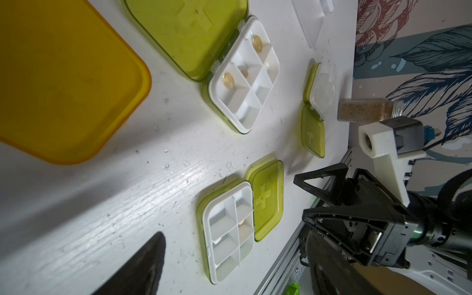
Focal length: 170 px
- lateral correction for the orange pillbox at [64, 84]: Left by 3.6 inches.
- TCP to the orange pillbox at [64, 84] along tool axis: 1.2 inches.
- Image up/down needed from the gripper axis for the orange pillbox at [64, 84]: Up.
